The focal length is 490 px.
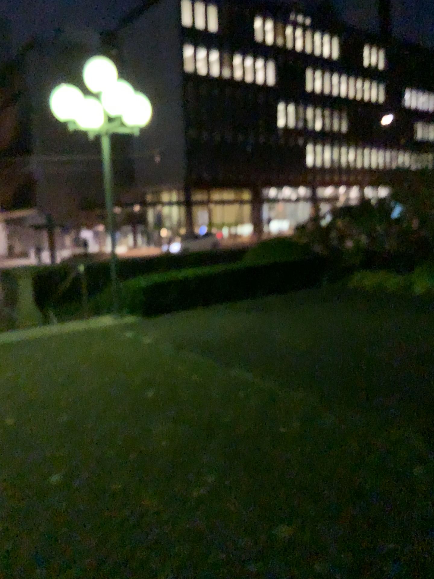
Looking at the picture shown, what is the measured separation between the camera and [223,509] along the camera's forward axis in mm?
2660

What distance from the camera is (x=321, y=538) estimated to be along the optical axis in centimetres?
238

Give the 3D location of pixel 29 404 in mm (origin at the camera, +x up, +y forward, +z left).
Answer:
(-1087, 4387, 1668)

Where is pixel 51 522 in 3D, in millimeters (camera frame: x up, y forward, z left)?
(-1283, 2633, 880)

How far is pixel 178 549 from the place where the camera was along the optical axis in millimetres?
2355

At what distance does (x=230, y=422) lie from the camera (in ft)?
12.5

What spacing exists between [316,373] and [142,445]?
210 centimetres

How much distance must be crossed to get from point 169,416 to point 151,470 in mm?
894

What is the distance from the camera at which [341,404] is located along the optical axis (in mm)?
4066

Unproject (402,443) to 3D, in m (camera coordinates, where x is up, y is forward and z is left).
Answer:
(-1.06, 3.25, -1.23)

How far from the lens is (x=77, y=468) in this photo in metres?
3.19

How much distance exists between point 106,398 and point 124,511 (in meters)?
1.87

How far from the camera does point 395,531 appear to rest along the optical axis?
7.95ft

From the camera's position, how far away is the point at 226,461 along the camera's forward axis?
3.18 meters

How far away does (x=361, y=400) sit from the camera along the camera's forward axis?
13.6 feet
